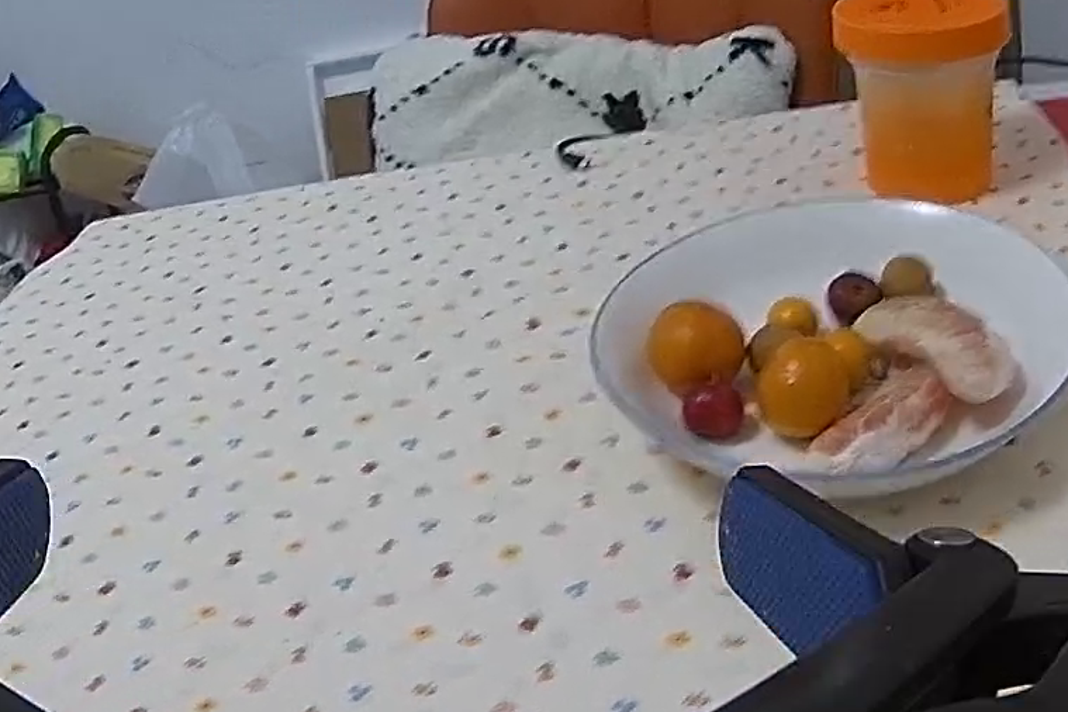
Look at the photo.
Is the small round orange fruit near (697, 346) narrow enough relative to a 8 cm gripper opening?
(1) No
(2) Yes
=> (2)
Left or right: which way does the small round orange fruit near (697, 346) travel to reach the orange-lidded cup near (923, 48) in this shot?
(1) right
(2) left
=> (1)
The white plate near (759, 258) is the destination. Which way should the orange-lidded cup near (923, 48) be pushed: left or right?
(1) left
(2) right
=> (1)
